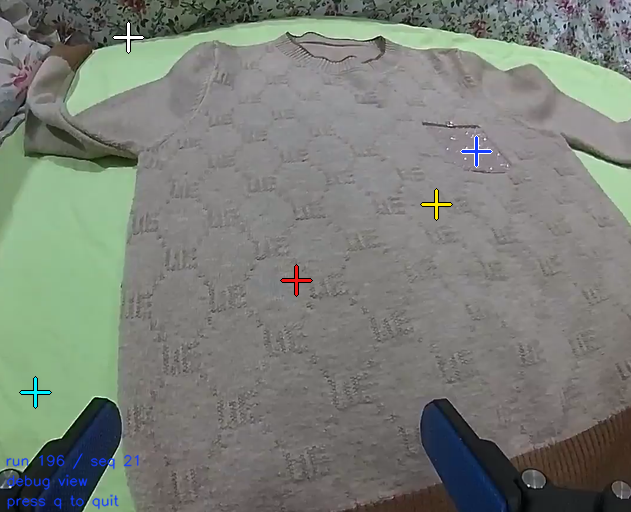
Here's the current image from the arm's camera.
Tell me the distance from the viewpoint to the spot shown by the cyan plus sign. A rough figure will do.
195 millimetres.
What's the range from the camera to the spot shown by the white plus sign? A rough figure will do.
498 millimetres.
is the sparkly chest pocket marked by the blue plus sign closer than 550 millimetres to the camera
Yes.
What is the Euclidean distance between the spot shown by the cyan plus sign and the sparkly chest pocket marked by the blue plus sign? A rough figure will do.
455 millimetres.
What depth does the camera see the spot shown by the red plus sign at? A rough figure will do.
238 millimetres.
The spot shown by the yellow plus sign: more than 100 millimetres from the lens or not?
Yes.
